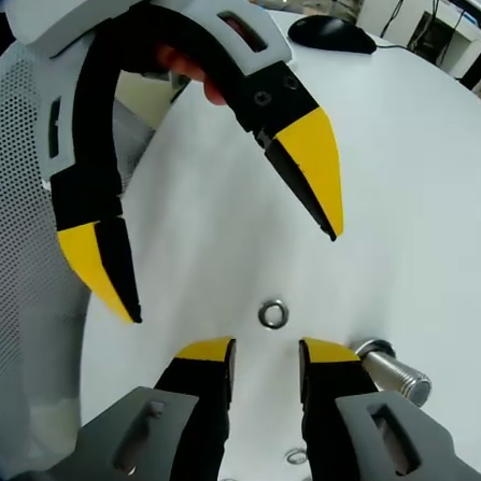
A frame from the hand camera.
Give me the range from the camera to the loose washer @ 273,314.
about 13.9 cm
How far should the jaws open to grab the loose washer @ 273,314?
about 1.9 cm
